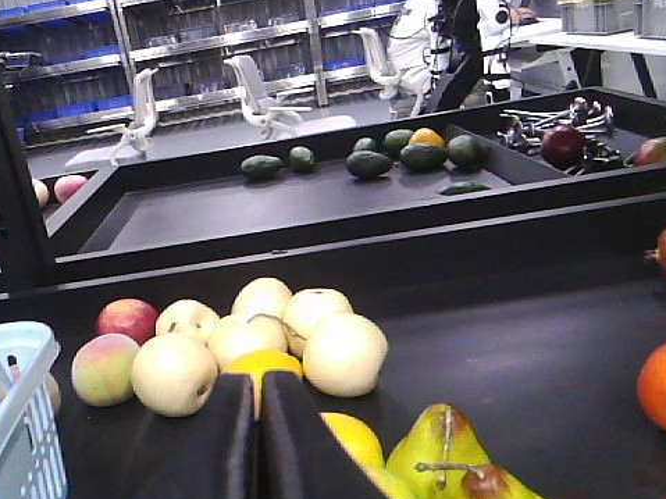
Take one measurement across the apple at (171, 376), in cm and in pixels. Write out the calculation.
Physical span ≈ 7.9 cm
Endpoints: (154, 411), (191, 337)
Span in pixels = sqrt((191 - 154)^2 + (411 - 337)^2) = 83 px
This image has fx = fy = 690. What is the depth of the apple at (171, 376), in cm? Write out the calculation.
Distance from the camera = focal length * physical span / span in pixels = 690 * 7.9 / 83 = 65.7 cm
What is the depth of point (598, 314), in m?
0.745
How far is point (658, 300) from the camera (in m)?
0.753
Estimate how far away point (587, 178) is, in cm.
96.8
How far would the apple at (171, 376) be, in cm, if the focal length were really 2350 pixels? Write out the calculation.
Distance from the camera = focal length * physical span / span in pixels = 2350 * 7.9 / 83 = 223.7 cm
